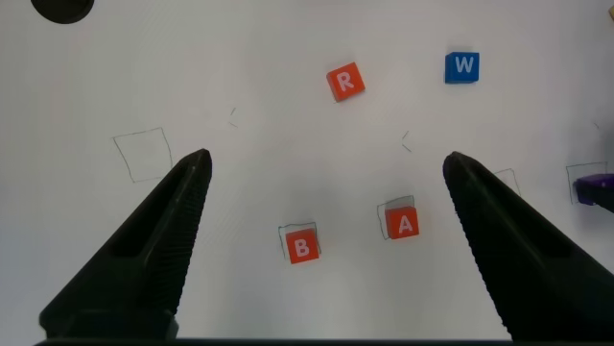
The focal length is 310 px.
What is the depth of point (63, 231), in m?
0.31
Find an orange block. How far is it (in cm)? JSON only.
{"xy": [401, 216], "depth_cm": 32.6}
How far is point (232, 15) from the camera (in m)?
0.31
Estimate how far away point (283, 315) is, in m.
0.34
